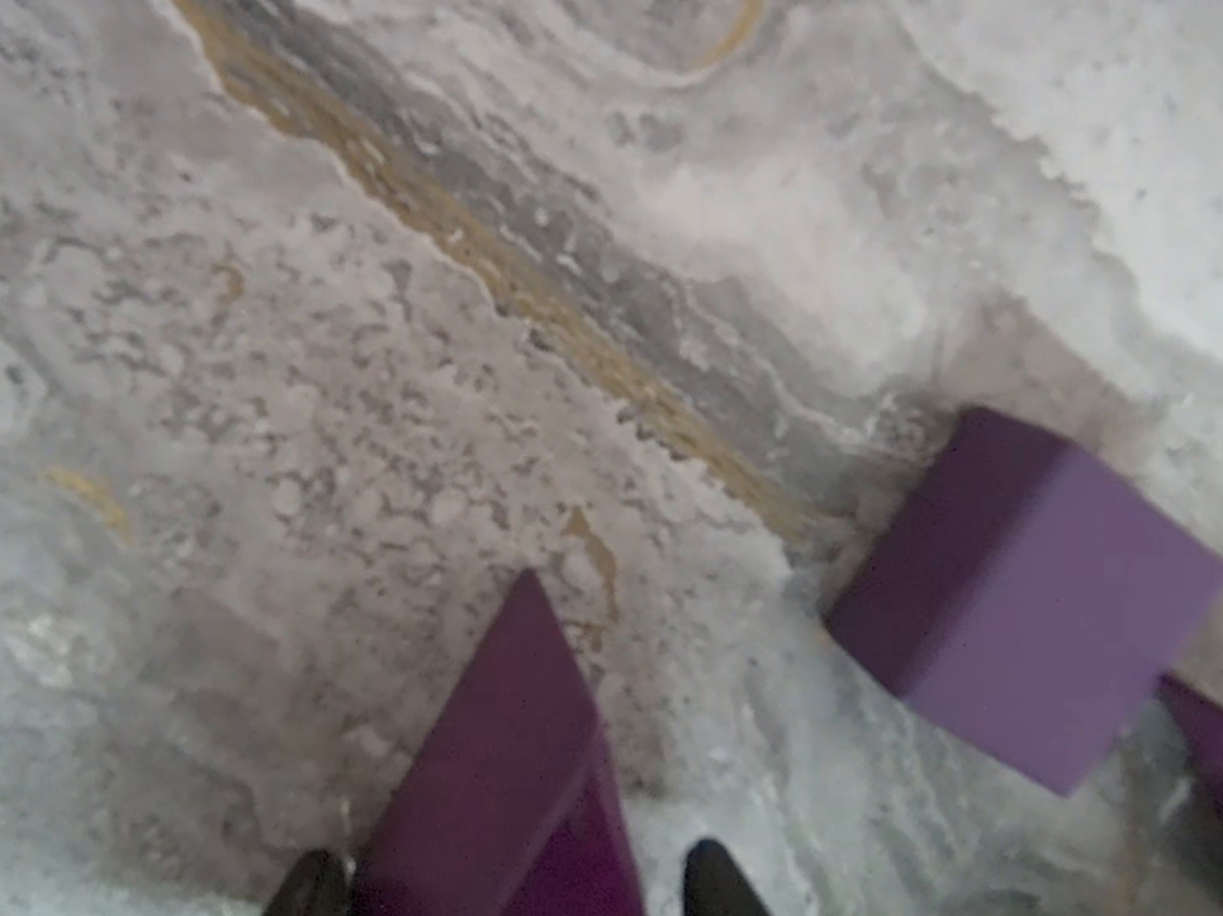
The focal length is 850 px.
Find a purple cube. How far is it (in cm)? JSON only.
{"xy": [1022, 608], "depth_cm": 8.6}
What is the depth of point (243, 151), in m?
0.076
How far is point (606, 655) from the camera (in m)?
0.096
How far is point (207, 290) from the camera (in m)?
0.078
